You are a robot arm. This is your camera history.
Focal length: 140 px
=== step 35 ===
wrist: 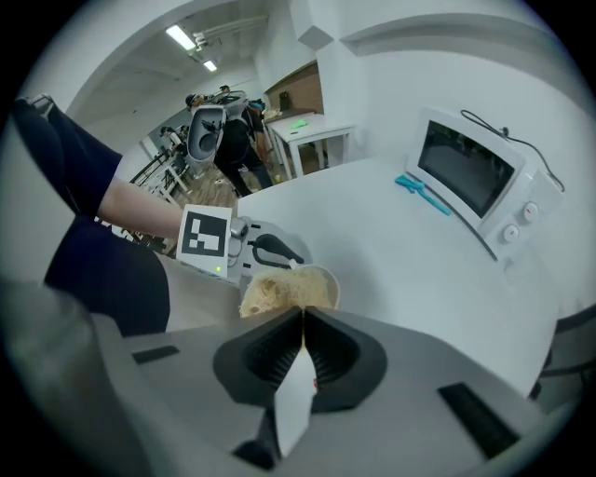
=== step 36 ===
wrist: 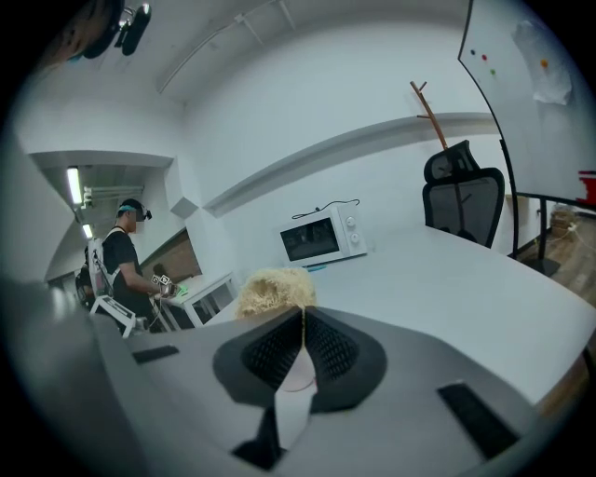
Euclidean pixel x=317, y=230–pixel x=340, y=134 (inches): 27.1
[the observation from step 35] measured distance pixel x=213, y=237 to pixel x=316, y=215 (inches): 11.1
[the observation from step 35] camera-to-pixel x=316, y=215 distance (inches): 15.1
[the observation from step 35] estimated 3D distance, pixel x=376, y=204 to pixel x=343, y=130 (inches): 34.7
